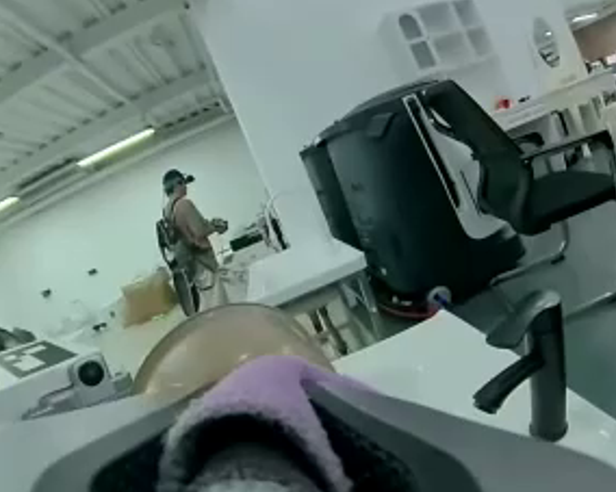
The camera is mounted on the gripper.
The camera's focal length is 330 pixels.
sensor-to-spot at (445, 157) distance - 57.9 in.
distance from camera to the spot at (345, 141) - 60.4 in.
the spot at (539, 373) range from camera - 11.8 in.
